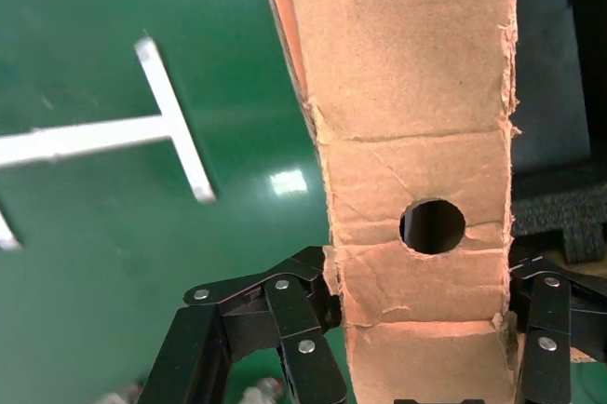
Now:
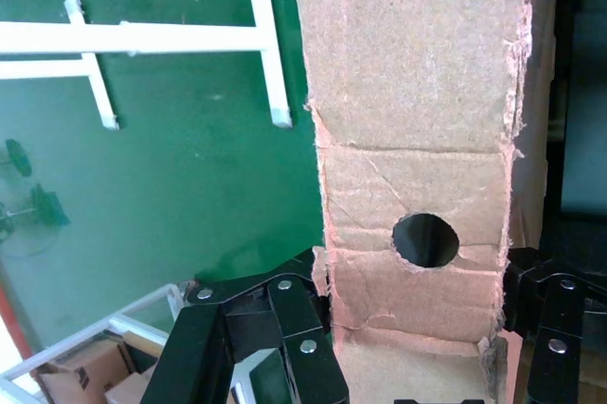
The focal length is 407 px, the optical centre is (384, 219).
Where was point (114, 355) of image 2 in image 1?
out of view
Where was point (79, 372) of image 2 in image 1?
out of view
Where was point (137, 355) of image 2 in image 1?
out of view
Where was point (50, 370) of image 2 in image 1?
out of view
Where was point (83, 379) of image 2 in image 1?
out of view
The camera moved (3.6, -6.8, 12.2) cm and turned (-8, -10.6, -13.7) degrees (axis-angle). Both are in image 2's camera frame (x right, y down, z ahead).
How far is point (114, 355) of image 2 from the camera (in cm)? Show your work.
In image 1: out of view, so can't triangulate
Estimated depth ≈ 212.6 cm
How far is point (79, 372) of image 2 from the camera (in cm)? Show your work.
In image 1: out of view, so can't triangulate
Estimated depth ≈ 195.1 cm
